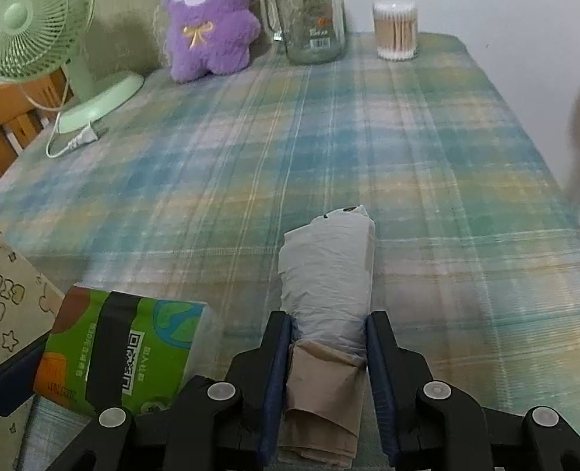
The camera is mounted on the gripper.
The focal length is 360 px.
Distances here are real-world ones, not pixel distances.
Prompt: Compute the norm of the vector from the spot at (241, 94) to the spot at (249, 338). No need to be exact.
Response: 310 mm

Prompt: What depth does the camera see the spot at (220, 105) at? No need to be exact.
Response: 390 mm

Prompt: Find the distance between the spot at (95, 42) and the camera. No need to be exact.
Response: 533 mm

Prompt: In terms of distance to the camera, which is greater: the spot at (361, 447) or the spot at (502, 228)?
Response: the spot at (502, 228)

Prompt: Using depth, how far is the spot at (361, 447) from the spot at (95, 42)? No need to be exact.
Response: 726 mm

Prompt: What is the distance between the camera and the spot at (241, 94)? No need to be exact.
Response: 401 mm

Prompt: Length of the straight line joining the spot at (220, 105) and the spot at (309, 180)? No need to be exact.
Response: 192 mm

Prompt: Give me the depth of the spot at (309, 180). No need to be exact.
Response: 265 mm

